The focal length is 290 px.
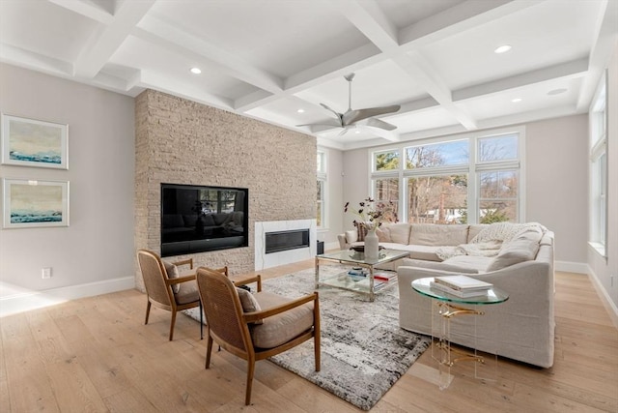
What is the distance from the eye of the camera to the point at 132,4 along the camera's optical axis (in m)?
2.33

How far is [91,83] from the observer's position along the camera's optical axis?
394 centimetres

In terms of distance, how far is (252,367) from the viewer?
181 centimetres

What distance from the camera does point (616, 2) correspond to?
239 centimetres

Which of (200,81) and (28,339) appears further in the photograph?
(200,81)

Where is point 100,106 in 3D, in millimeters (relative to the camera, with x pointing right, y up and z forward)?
(-2966, 1418, 4109)

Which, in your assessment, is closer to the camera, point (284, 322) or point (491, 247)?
point (284, 322)

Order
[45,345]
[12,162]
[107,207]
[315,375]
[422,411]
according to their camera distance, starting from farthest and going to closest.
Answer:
[107,207] → [12,162] → [45,345] → [315,375] → [422,411]

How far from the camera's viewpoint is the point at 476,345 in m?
2.33

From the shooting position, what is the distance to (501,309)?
2217 mm

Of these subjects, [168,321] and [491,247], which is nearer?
[168,321]

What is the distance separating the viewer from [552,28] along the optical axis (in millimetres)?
2992

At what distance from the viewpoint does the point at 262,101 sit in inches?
179

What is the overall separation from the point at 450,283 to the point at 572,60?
150 inches

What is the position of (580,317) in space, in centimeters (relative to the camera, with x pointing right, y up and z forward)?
(297, -121, 315)

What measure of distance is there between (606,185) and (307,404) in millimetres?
4223

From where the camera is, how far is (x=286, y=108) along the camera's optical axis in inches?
212

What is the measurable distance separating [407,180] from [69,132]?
6.80 metres

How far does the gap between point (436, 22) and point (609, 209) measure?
2.92 meters

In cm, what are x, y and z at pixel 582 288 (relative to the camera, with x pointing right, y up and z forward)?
(398, -119, 419)

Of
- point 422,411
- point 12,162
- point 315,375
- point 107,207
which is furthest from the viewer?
point 107,207

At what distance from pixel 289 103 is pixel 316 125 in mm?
1257

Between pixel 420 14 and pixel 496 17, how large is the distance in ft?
2.12
